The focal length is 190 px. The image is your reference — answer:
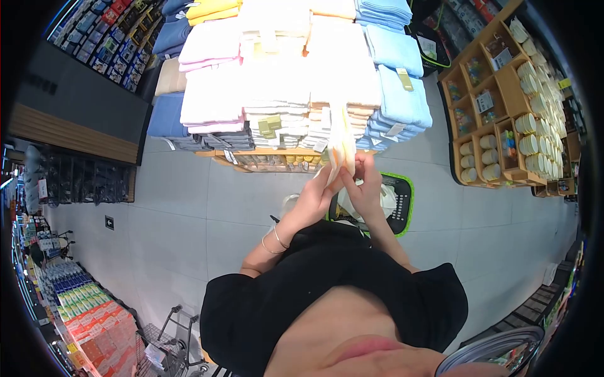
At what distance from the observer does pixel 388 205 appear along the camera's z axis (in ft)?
3.910

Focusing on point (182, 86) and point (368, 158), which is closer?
point (368, 158)

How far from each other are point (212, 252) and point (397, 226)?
1.496m

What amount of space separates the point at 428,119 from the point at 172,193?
6.850 ft

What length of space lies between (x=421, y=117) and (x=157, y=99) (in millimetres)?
940

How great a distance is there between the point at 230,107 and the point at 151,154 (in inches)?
68.75

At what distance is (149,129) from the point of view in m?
0.549

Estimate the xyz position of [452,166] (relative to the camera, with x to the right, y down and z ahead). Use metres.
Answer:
(1.495, -0.213, 1.435)

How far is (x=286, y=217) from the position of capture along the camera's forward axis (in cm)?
36.7

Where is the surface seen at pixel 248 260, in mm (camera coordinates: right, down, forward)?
(-113, 164, 407)

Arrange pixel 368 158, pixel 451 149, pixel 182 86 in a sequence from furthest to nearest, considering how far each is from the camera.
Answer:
pixel 451 149, pixel 182 86, pixel 368 158

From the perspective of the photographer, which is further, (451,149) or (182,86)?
(451,149)

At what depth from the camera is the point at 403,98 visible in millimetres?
451

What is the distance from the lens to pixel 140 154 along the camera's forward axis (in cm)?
161.3

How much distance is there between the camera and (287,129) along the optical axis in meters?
0.611

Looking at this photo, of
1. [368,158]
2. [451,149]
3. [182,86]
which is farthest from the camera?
[451,149]

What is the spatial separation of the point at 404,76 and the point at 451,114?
5.309ft

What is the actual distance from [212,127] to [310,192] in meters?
0.416

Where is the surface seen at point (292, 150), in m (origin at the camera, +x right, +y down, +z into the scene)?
(-0.026, -0.168, 0.847)

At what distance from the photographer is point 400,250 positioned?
1.226ft

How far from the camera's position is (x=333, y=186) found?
1.205 ft

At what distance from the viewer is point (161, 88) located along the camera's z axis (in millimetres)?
554
